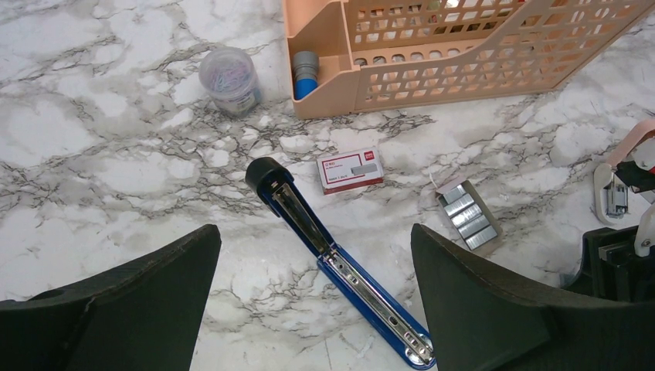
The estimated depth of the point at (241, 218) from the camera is 36.8 cm.
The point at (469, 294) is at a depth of 8.8 cm.
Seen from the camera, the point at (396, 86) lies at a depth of 36.3 cm.
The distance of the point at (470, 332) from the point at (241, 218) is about 31.1 cm.
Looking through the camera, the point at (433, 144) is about 39.0 cm away.
